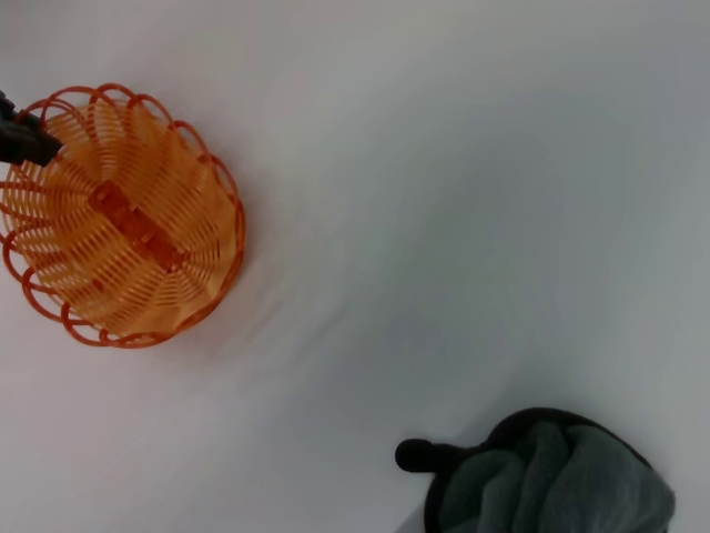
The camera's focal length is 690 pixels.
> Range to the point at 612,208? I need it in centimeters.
Close to 26.9 centimeters.
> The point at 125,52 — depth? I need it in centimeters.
The depth is 33.3 centimeters.
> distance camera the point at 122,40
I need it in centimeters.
Maybe 33.5 centimeters.
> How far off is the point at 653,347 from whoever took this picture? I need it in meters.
I'd say 0.267 meters.
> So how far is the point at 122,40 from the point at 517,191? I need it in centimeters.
Close to 20.2 centimeters.
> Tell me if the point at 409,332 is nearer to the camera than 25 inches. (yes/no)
Yes
